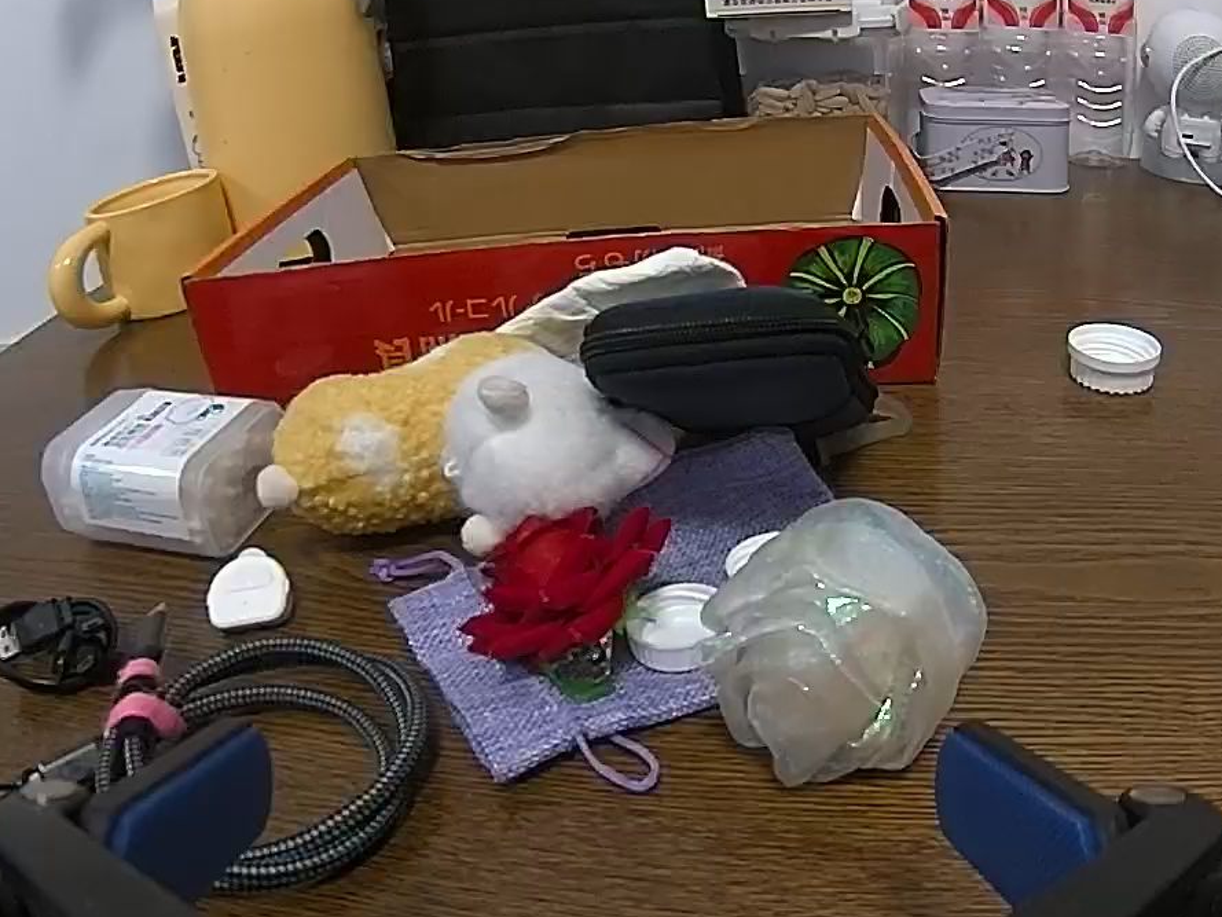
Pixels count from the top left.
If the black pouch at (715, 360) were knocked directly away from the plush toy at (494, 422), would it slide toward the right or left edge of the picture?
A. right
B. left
A
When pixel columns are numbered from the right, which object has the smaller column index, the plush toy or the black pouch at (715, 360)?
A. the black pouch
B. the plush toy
A
